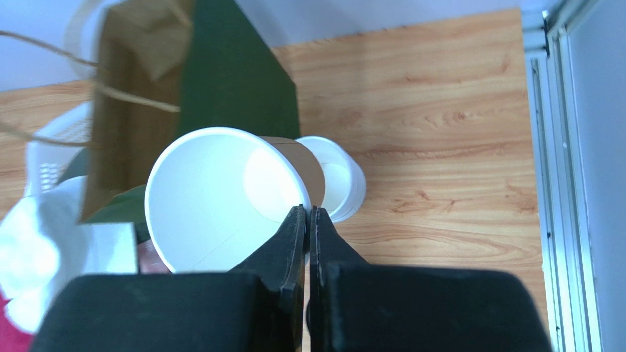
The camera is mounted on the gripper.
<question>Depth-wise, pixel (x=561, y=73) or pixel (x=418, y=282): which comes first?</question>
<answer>pixel (x=418, y=282)</answer>
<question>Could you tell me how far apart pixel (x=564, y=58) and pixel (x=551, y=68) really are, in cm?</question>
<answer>2.7</answer>
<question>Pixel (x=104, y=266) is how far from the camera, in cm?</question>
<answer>40.8</answer>
